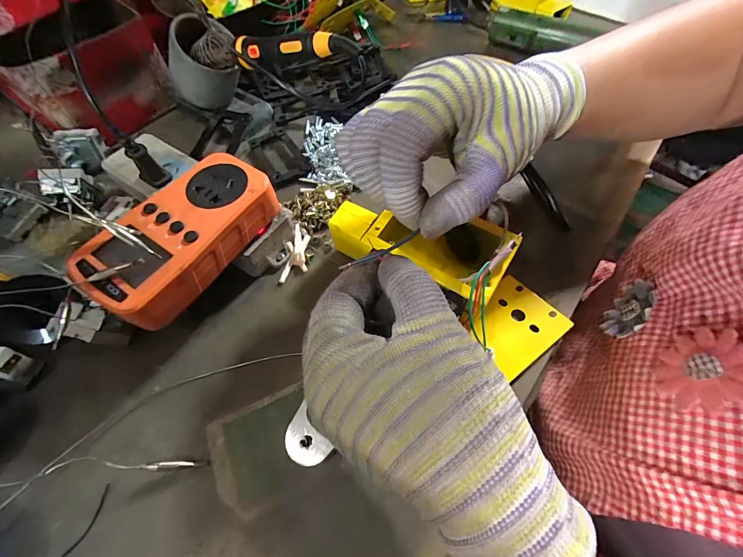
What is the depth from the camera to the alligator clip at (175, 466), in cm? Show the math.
Edge pixels: (140, 468), (210, 462)
Real size across the line of sight ≈ 4.2 cm
Apparent size = √((210 − 140)² + (468 − 462)²) = 70 px
Focal length ≈ 330 px
Distance from the camera = focal length × real size / apparent size = 330 × 4.2 / 70 = 19.8 cm
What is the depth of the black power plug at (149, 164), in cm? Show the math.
Edge pixels: (124, 142), (164, 186)
Real size across the line of sight ≈ 4.8 cm
Apparent size = √((164 − 124)² + (186 − 142)²) = 59 px
Distance from the camera = focal length × real size / apparent size = 330 × 4.8 / 59 = 26.8 cm
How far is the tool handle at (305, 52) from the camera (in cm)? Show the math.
Edge pixels: (237, 53), (359, 45)
Real size across the line of sight ≈ 10.0 cm
Apparent size = √((359 − 237)² + (53 − 45)²) = 122 px
Distance from the camera = focal length × real size / apparent size = 330 × 10.0 / 122 = 27.0 cm
